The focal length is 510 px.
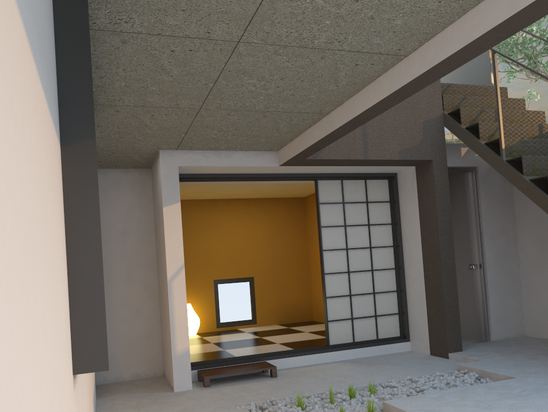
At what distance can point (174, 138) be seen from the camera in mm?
4350

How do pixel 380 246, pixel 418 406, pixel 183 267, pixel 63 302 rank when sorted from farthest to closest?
1. pixel 380 246
2. pixel 183 267
3. pixel 418 406
4. pixel 63 302

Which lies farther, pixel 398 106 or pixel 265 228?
pixel 265 228

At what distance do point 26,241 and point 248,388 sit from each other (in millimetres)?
3980

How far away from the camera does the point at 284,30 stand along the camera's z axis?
2547 mm

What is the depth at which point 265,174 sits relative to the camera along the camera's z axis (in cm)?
539

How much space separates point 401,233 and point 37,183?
5258 millimetres

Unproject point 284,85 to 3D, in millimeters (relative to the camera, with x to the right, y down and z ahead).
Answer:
(69, -756, 3280)

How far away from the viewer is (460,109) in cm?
518

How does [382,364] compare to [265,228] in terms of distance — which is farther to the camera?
[265,228]

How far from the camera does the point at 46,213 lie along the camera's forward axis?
1056 mm

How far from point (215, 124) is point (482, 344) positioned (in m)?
3.73

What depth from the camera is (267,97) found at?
348 cm

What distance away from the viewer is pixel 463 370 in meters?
4.40

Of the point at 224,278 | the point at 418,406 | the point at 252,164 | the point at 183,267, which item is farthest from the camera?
the point at 224,278

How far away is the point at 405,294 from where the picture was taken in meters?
5.74

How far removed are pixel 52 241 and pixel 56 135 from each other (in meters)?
0.46

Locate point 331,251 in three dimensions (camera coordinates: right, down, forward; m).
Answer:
(0.64, 0.50, 5.63)

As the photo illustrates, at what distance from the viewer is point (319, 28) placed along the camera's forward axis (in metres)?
2.55

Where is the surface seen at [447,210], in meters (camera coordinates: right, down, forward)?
(1.79, 0.05, 5.25)

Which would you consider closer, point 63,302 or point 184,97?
point 63,302

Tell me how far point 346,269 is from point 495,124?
211 centimetres

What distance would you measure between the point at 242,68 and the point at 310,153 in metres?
1.71
